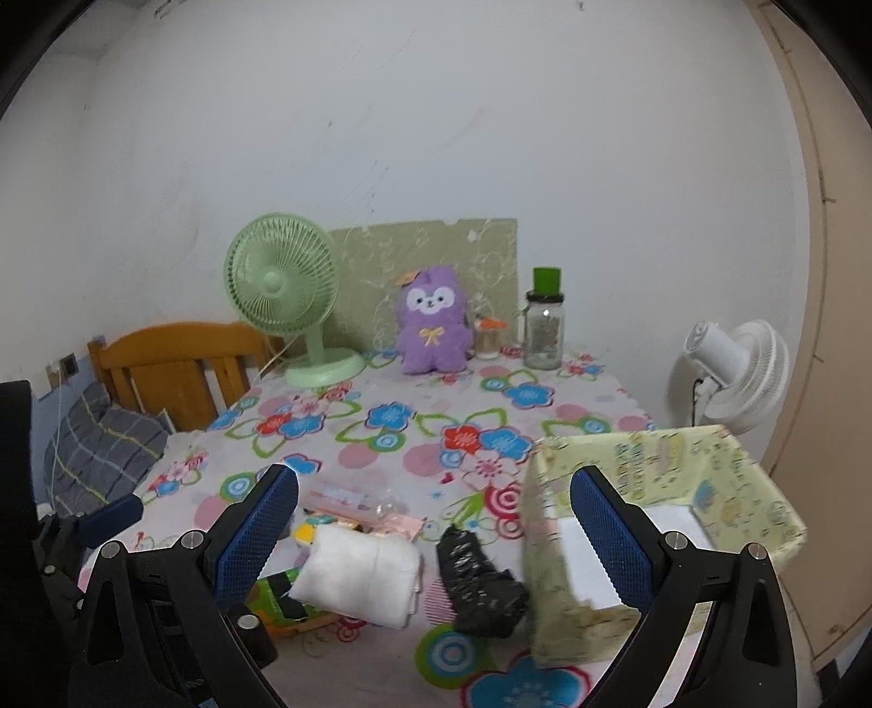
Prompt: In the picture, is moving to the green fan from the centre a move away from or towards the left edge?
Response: towards

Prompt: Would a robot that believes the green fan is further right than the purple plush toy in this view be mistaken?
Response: yes

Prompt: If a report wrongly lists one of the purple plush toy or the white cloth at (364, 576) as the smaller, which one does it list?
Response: the purple plush toy

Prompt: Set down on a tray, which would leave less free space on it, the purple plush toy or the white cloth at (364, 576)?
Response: the purple plush toy

